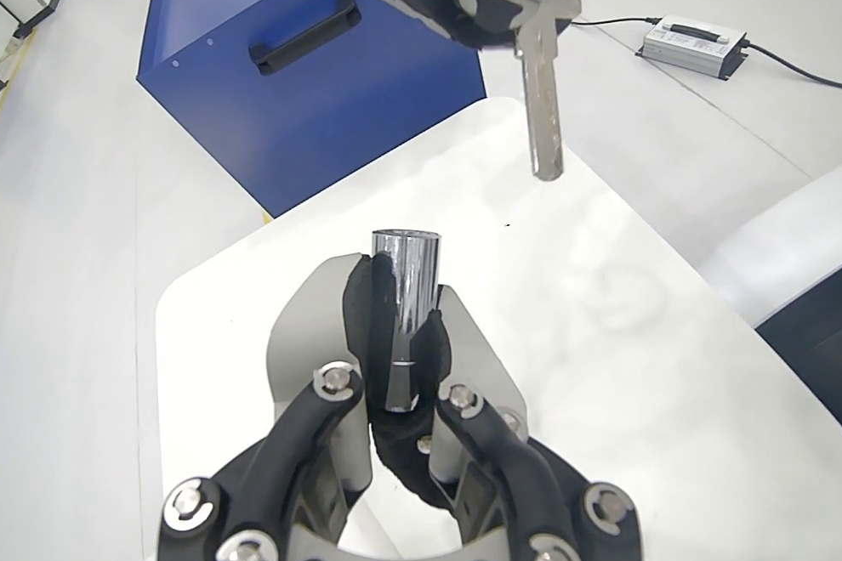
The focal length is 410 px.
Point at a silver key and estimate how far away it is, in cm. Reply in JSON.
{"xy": [543, 102], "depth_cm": 9.1}
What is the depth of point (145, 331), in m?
1.470
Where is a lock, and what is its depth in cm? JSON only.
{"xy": [409, 315], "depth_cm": 10.9}
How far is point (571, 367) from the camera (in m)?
0.367
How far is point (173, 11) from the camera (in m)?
0.569
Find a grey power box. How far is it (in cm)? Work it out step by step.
Location: (696, 45)
Endpoints: (648, 34), (744, 58)
Apparent span = sqrt((744 - 648)^2 + (58 - 34)^2) = 99 px
True span: about 28.5 cm
Depth = focal length * true span / apparent span = 410 * 28.5 / 99 = 118.0 cm
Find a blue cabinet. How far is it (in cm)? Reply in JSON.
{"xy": [288, 51], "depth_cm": 47.6}
